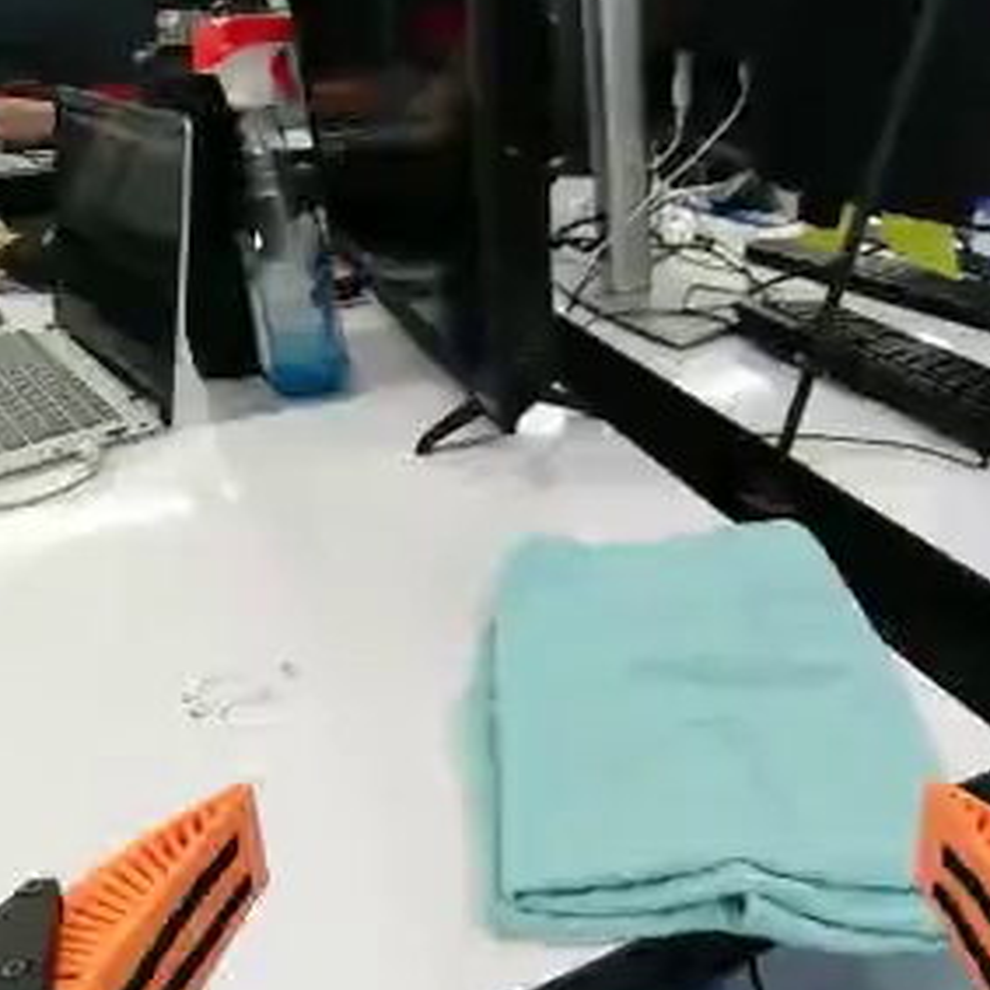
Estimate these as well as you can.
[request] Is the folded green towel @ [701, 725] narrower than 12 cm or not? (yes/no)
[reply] No.
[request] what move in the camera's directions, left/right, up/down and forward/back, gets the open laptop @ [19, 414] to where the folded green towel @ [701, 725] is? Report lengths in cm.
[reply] right by 50.3; down by 21.3; back by 27.8
